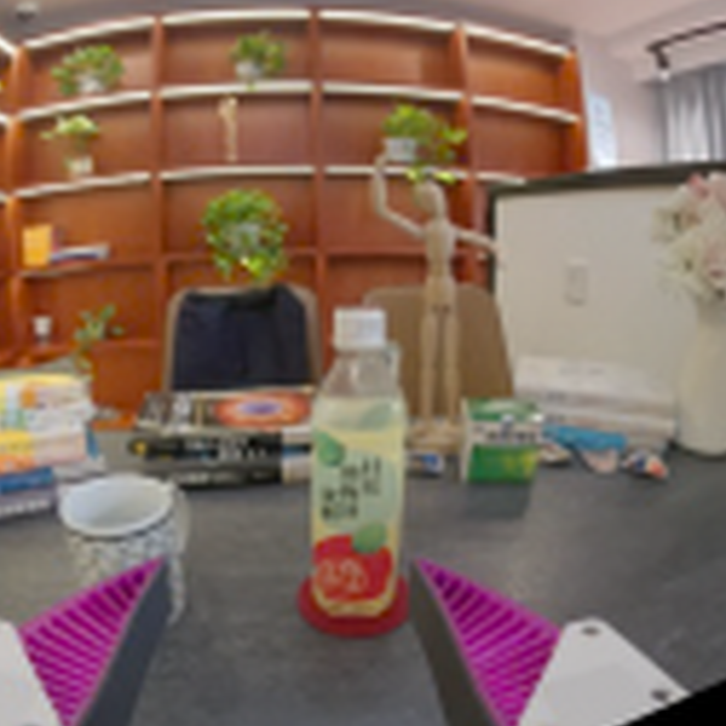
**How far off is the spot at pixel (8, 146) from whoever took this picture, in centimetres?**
199

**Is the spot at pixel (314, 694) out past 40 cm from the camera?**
nope

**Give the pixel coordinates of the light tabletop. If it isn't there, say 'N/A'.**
N/A

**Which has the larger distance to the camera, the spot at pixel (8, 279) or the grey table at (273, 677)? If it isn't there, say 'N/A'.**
spot at pixel (8, 279)

